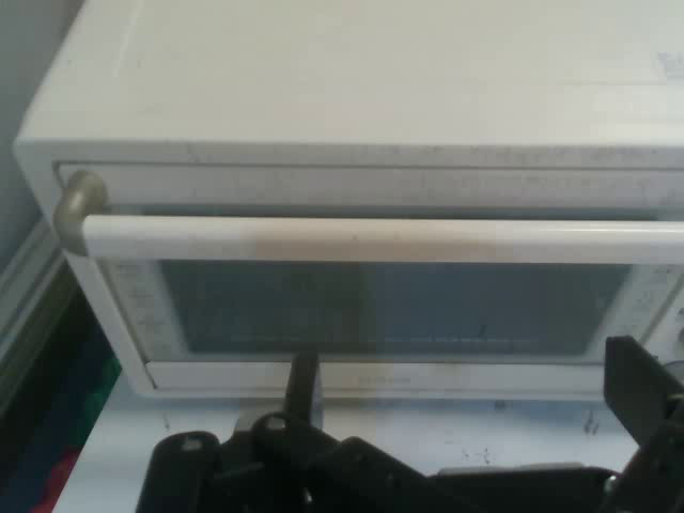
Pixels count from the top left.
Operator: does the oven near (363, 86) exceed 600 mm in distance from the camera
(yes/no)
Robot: no
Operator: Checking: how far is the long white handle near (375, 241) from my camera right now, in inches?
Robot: 13.3 in
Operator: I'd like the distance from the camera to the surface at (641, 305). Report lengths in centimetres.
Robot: 45.7 cm
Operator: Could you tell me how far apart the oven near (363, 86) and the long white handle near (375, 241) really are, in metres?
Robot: 0.106 m
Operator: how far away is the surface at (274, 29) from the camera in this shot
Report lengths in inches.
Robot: 16.7 in
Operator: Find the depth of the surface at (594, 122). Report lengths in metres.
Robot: 0.365 m
